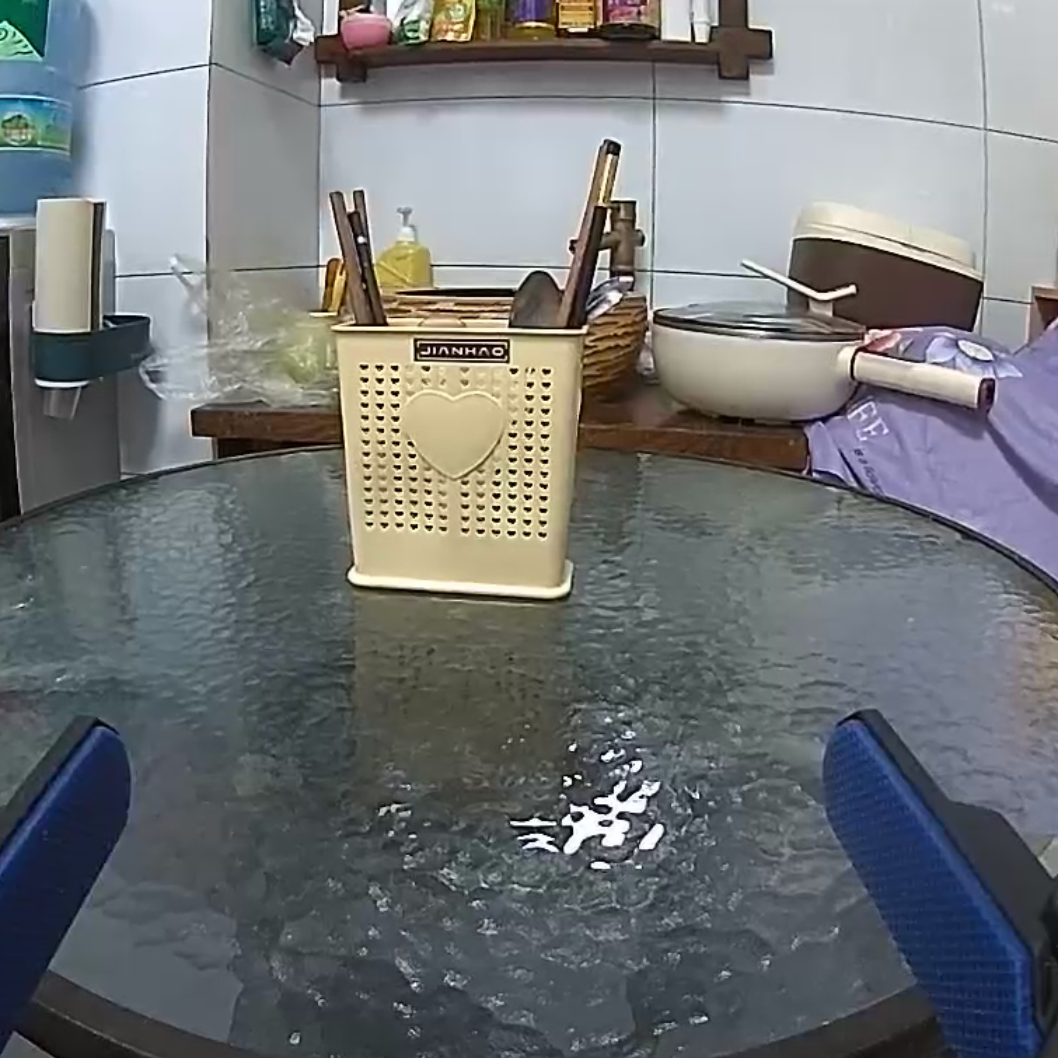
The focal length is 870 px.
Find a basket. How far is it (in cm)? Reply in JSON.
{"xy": [461, 419], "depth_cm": 48.4}
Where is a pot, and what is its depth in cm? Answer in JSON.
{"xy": [742, 363], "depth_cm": 98.7}
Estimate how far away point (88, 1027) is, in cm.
18.1
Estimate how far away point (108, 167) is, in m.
1.15
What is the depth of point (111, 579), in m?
0.53
